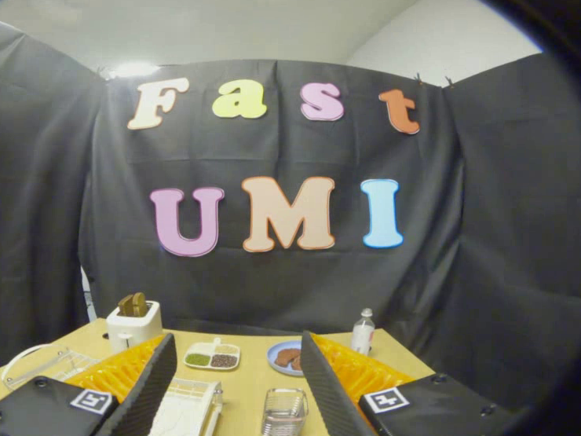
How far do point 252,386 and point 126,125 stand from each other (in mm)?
1269

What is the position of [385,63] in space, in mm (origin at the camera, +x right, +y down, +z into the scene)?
(880, -1505, 1691)

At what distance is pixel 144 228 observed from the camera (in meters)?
0.922

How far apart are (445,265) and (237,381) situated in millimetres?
980

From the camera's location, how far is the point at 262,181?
3.230 feet

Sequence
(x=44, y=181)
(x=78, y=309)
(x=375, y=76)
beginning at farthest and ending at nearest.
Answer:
(x=375, y=76)
(x=78, y=309)
(x=44, y=181)

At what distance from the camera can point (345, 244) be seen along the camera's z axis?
989 mm

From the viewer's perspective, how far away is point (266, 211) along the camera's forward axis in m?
0.977

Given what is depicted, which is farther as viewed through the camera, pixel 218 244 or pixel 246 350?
pixel 218 244

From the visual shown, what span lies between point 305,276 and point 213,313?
16.12 inches

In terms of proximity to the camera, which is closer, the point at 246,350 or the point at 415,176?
the point at 246,350

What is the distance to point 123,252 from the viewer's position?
2.956ft

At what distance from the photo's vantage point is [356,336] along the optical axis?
65.3cm

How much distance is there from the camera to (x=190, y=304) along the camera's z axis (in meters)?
0.921

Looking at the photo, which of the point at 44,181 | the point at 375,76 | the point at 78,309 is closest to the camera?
the point at 44,181

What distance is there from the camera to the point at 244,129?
998 millimetres

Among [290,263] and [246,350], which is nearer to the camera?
[246,350]

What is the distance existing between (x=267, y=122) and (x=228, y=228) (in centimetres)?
52.6

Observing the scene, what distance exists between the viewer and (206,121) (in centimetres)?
98.5

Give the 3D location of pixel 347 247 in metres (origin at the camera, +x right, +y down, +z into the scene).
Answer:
(0.226, 0.126, 0.989)

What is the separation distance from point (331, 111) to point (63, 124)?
3.942ft

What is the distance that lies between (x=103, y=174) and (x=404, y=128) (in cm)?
139.2

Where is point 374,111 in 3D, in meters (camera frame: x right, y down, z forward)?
(0.408, -0.568, 1.062)
